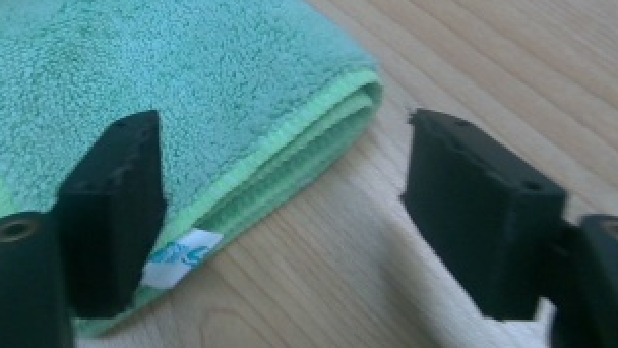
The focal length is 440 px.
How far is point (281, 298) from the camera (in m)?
0.127
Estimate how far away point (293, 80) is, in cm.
13.1
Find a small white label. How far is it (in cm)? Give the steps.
Location: (186, 255)
Opposite edges: (146, 286), (206, 231)
Apparent size = sqrt((206 - 146)^2 + (286 - 231)^2) = 81 px
Physical size: about 1.8 cm
Depth = focal length * physical size / apparent size = 440 * 1.8 / 81 = 9.8 cm
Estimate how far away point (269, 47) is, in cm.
14.0
